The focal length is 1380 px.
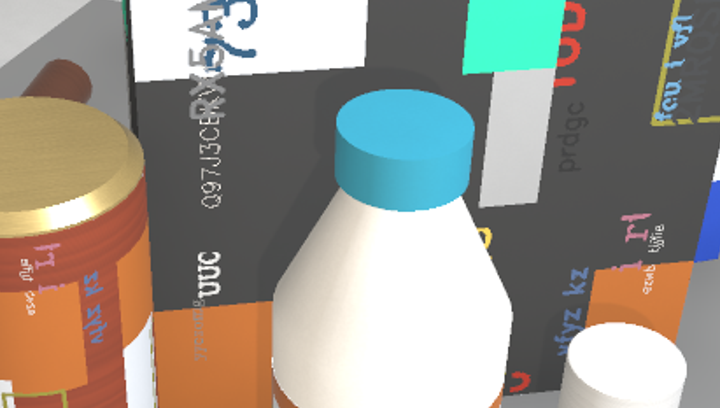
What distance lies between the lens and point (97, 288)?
36.2cm

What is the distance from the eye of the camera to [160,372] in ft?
1.432

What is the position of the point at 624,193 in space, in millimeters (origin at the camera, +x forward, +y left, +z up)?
(435, -83, 3)

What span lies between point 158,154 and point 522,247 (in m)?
0.122

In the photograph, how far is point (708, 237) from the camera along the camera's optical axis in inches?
21.20

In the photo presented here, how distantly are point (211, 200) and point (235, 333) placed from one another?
52mm

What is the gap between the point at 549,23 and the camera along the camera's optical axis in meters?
0.394

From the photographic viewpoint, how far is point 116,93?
63.7 cm

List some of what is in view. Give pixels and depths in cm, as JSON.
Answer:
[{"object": "bottle", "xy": [386, 400], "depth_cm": 30.7}]

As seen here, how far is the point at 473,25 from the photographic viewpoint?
39.0 cm

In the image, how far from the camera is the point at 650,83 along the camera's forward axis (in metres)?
0.413

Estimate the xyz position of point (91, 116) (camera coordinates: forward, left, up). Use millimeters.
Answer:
(382, 74, 24)

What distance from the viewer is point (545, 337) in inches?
18.21
